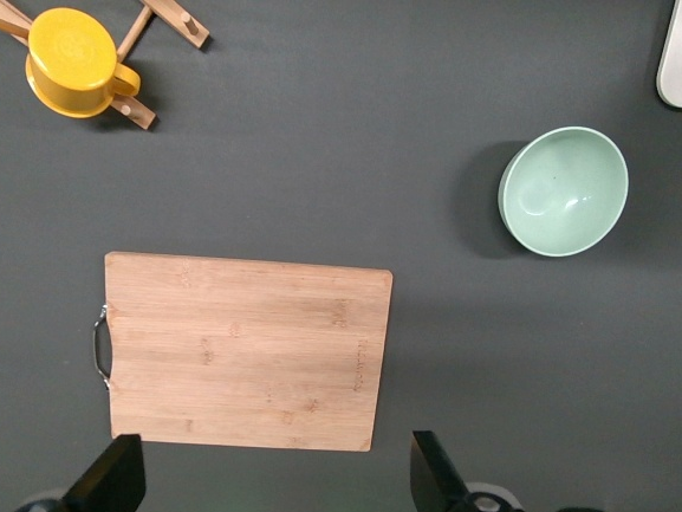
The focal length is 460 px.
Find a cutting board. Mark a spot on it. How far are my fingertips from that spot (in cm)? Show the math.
Where the fingertips would meet: pixel (278, 462), depth ≈ 16.4 cm
Cutting board: pixel (244, 350), depth ≈ 55.4 cm
Ahead = object depth - fingertip depth = 55.4 - 16.4 = 39.0 cm
Right of the fingertips ≈ -6.6 cm
Down from the fingertips ≈ 1.2 cm
Distance = √(ahead² + right² + down²) = √(39.0² + (-6.6)² + 1.2²) = 39.6 cm
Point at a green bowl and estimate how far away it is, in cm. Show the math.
Pixel: (564, 193)
Edge pixels: (522, 148), (607, 233)
Size in pixels = √((607 - 522)² + (233 - 148)²) = 120 px
True size ≈ 13.3 cm
Depth = focal length · true size / size in pixels = 460 · 13.3 / 120 = 51.0 cm
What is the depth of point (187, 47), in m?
0.479
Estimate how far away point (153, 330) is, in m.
0.545
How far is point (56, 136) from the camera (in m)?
0.495
